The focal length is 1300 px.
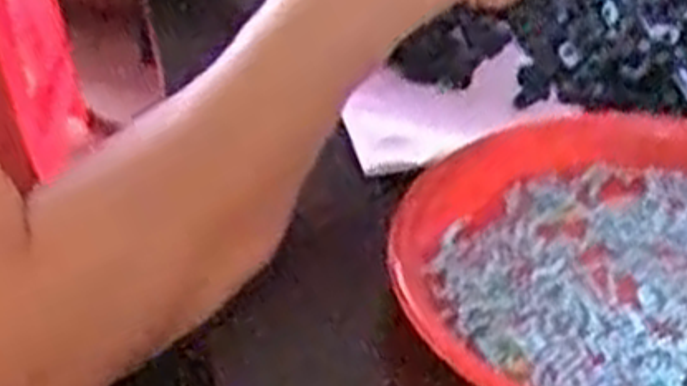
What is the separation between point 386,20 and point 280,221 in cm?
15.8

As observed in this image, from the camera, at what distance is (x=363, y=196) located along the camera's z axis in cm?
70.4

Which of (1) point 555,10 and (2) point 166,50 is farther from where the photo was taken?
(2) point 166,50

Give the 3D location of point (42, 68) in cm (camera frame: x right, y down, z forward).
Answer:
(-33.2, -13.6, 149.4)

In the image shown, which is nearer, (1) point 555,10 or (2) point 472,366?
(2) point 472,366

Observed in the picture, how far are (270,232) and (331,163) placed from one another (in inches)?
2.62

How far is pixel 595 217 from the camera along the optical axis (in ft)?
2.13

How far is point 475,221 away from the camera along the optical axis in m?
0.64

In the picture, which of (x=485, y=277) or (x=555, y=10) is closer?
(x=485, y=277)

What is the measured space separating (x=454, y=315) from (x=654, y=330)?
91mm

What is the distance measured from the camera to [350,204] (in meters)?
0.70

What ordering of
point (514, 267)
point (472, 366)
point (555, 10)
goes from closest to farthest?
point (472, 366) < point (514, 267) < point (555, 10)

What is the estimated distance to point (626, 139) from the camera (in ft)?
2.29

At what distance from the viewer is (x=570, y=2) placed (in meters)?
0.84

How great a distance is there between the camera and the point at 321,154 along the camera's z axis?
65.9cm

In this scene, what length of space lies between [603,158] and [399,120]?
4.41 inches

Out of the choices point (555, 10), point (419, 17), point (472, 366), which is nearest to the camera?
point (472, 366)

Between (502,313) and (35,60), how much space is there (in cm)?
98.1

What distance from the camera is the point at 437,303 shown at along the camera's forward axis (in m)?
0.59

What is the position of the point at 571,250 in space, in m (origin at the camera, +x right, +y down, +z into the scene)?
(0.111, 0.028, 0.623)

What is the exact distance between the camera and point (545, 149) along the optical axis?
27.11 inches

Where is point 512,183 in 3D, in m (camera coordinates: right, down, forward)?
(0.087, -0.005, 0.669)

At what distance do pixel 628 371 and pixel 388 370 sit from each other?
18.7cm
